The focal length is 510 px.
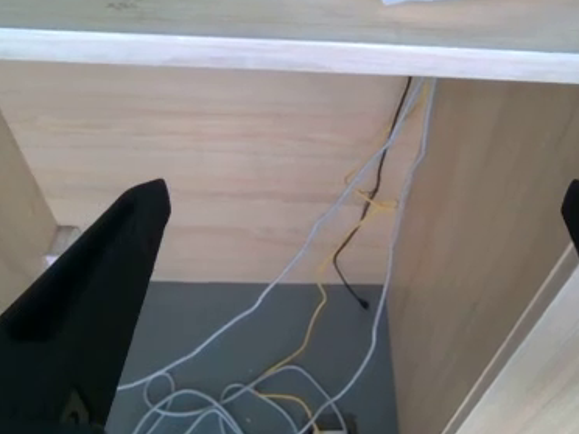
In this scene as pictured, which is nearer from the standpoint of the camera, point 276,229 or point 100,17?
point 100,17

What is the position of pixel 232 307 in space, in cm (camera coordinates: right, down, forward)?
(-13.3, 21.3, 120.4)

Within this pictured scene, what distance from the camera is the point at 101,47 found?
0.941 ft

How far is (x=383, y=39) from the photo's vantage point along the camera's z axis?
0.279m

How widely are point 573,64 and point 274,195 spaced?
2.580 feet

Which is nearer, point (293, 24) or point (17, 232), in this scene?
point (293, 24)

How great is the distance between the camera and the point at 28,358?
0.265 feet

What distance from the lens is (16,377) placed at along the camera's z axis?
0.077 metres

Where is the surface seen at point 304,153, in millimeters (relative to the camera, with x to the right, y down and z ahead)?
(27, -117, 954)

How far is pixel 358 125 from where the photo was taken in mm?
897

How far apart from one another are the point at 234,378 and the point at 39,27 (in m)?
0.948

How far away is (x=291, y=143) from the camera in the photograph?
0.937 metres

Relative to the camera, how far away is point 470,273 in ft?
2.120

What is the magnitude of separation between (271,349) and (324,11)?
952mm

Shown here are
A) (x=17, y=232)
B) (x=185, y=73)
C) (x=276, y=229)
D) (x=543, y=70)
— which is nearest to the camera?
(x=543, y=70)

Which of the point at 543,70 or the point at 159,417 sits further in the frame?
the point at 159,417

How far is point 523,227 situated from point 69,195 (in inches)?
34.91

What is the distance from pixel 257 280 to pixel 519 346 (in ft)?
2.697

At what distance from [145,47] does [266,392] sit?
0.936 meters

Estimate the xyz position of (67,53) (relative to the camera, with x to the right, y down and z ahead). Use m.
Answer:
(-0.123, -0.091, 0.293)

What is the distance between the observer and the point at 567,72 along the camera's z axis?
0.285 m

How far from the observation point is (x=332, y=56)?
11.19 inches

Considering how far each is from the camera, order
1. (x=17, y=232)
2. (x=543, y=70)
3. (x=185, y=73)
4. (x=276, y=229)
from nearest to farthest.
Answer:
(x=543, y=70)
(x=185, y=73)
(x=17, y=232)
(x=276, y=229)
